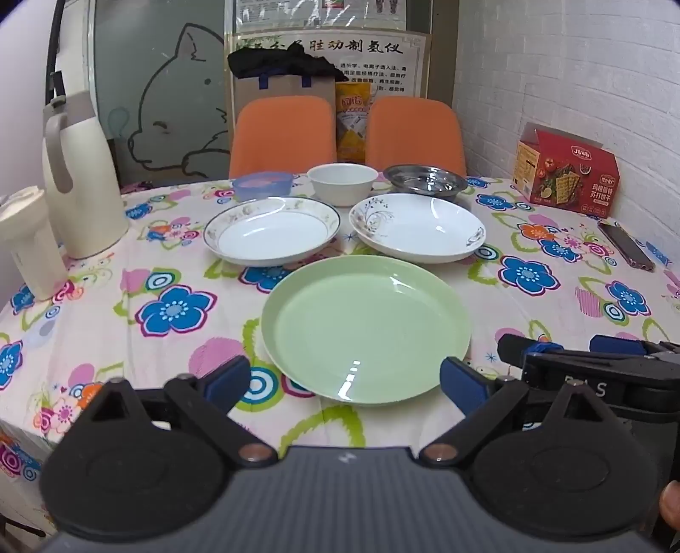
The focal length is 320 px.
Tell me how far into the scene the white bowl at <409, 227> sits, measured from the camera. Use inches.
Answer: About 17.6 in.
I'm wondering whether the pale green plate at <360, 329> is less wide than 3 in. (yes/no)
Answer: No.
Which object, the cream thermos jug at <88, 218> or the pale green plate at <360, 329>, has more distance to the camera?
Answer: The cream thermos jug.
